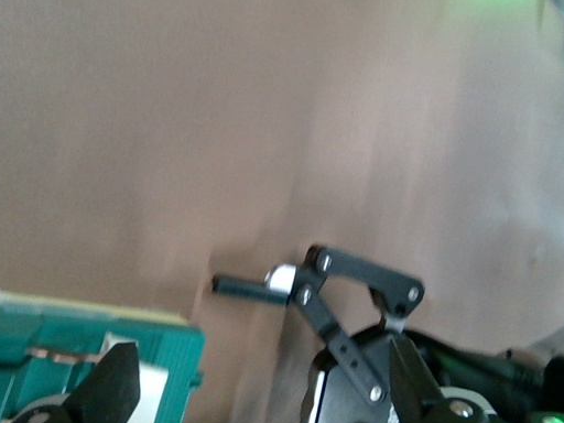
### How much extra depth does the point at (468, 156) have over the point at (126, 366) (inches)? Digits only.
8.9

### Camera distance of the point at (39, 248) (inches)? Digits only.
6.8

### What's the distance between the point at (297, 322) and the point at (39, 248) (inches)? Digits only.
5.9

